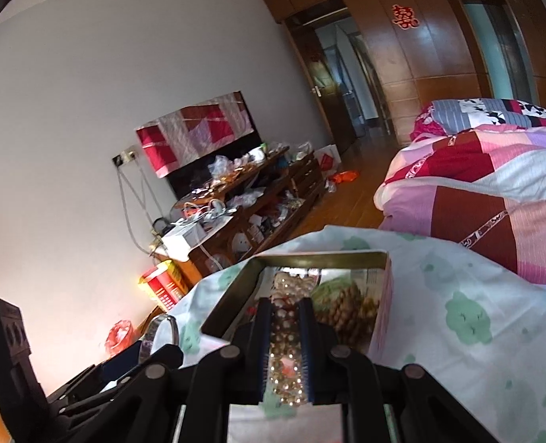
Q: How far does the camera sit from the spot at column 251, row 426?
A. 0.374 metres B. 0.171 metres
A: B. 0.171 metres
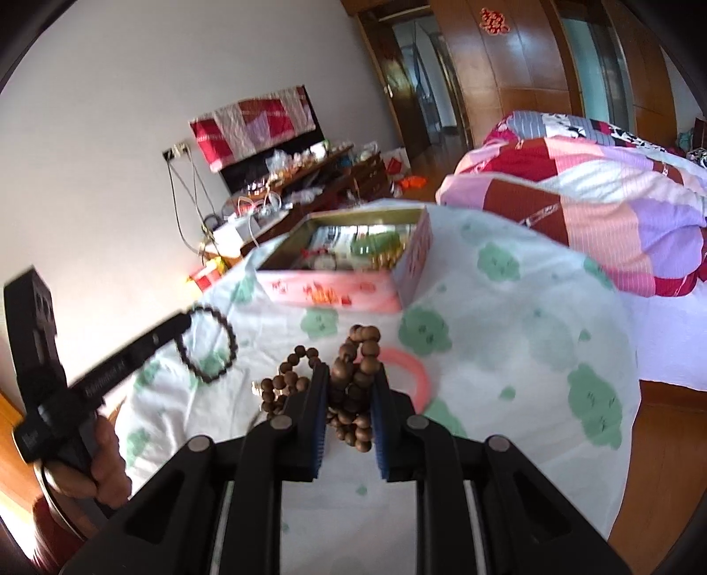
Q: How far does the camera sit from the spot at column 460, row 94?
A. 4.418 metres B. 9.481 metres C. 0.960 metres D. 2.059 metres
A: D. 2.059 metres
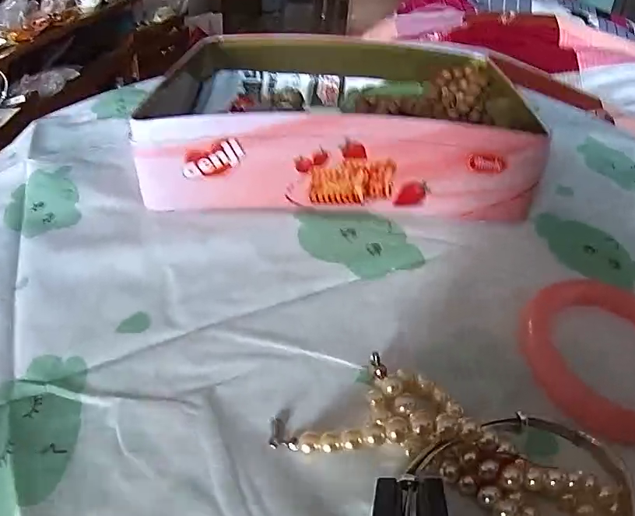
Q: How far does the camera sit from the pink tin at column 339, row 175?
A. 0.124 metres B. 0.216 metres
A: B. 0.216 metres
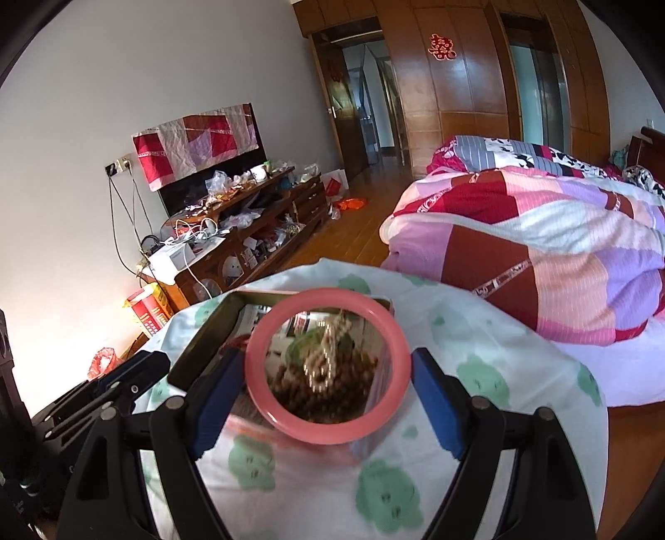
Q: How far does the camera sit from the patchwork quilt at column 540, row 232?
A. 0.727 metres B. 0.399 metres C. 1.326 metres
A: B. 0.399 metres
